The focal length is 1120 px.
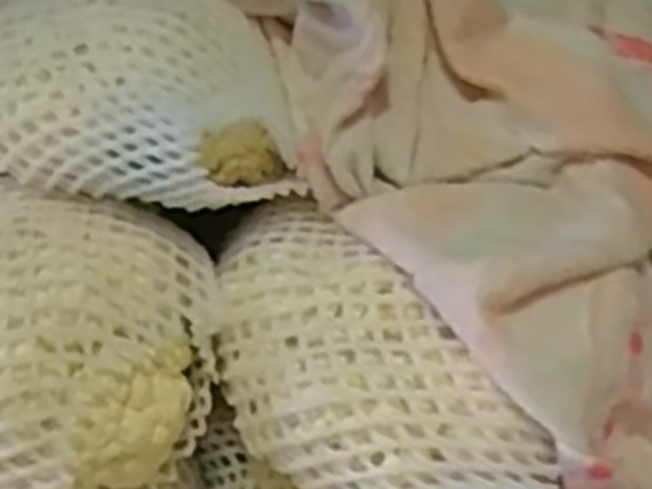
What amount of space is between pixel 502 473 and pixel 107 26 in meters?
0.286

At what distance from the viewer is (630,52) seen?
25.74 inches

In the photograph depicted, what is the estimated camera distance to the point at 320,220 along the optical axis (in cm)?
58.8

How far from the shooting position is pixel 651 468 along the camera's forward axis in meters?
0.521

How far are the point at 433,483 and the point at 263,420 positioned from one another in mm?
87

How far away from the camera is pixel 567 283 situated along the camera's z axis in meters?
0.516

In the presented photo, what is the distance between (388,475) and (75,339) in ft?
0.506

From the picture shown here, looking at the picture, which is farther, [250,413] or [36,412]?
[250,413]

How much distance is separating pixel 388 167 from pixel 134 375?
163 millimetres

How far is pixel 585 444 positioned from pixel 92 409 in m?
0.220

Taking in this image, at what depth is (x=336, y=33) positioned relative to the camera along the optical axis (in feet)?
1.904

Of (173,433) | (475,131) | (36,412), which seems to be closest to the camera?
(36,412)

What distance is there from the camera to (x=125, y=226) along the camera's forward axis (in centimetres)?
56.5

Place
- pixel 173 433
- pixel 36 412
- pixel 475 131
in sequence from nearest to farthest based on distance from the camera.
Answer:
pixel 36 412
pixel 173 433
pixel 475 131

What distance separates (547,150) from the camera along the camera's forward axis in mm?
591

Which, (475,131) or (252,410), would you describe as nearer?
(252,410)

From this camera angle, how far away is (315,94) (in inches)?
23.04

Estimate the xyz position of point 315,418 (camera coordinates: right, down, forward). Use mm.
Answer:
(-5, 79, 509)

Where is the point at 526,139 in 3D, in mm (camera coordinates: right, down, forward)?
(103, -54, 590)

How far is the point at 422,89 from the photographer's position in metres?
0.605

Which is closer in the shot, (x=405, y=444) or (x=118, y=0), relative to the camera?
(x=405, y=444)

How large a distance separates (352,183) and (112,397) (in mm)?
161

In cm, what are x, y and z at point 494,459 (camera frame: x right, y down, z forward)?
(7.3, 9.4, 49.7)
